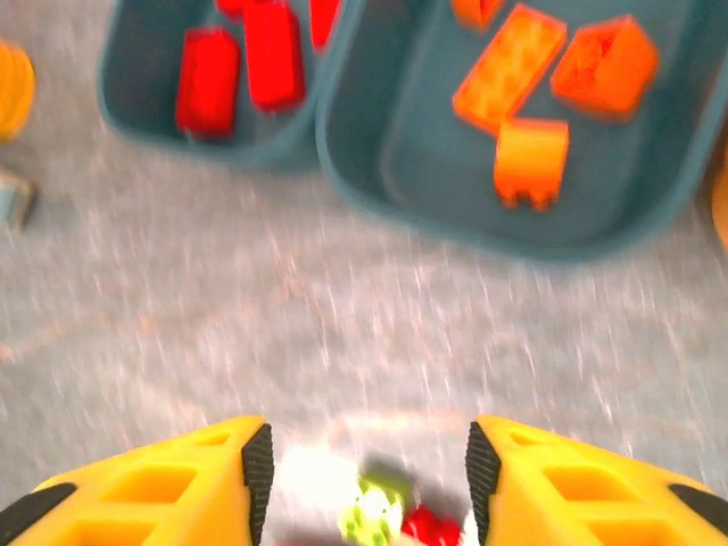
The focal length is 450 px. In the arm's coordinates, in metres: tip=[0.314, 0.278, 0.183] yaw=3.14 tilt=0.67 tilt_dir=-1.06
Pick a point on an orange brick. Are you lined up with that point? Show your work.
Orange brick: at (514, 63)
Going straight down, the gripper lands at: (478, 366)
Error right in the image ≈ 0.028 m
Error up in the image ≈ 0.165 m
Image right, in the arm's axes = (cos(yaw), sin(yaw)) = (cos(3.14), sin(3.14)) = (-1.000, 0.002)
Image up, in the arm's axes = (-sin(yaw), cos(yaw)) = (-0.002, -1.000)
Move = error right × image right + error up × image up = 0.028 × (-1.000, 0.002) + 0.165 × (-0.002, -1.000) = (-0.028, -0.165) m
Goal = tip + move = (0.314, 0.278) + (-0.028, -0.165) = (0.286, 0.113) m
Distance to move = √((-0.028)² + (-0.165)²) = 0.167 m
Lined up (within 0.02 m)? 0.167 ≥ 0.02, so no
